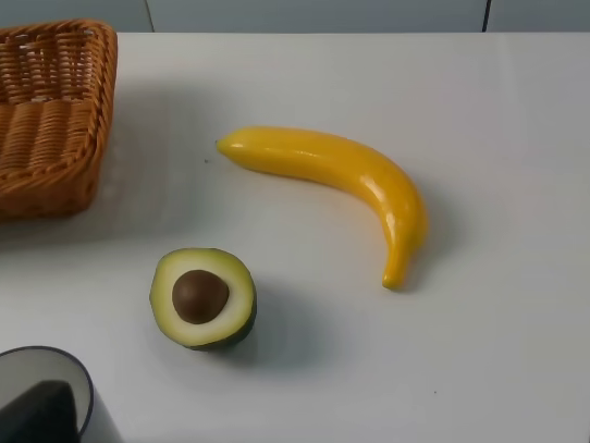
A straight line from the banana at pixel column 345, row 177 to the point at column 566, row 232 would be 166 mm long.
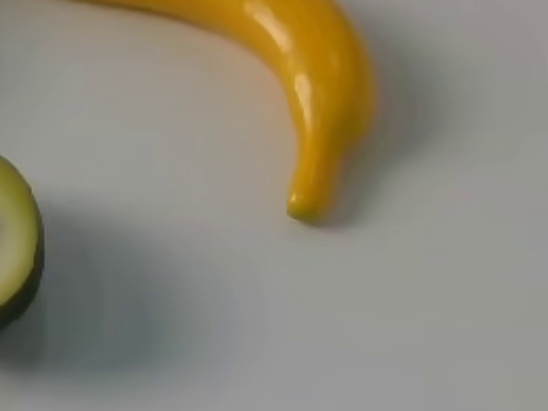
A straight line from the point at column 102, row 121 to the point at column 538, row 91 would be 168 mm long.
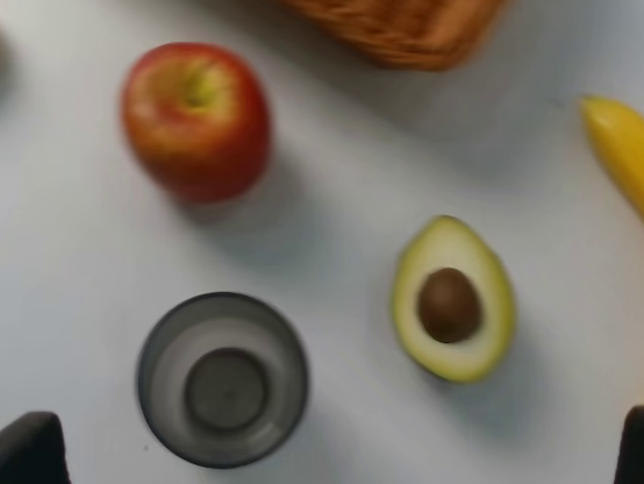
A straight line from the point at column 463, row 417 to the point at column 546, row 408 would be 51 mm long.
